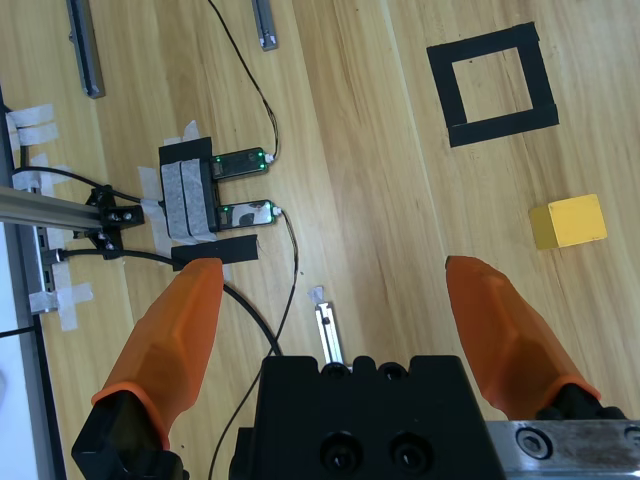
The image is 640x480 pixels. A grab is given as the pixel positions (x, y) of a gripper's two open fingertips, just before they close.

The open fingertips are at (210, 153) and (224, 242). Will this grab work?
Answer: Yes

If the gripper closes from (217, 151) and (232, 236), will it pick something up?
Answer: Yes

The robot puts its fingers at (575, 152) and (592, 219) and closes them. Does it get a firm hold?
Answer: No

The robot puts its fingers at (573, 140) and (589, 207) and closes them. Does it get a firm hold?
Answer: No

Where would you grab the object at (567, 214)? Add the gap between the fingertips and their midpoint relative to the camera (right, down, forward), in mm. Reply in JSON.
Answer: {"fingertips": [[549, 190], [567, 258]], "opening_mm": 63, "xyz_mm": [216, -22, 352]}

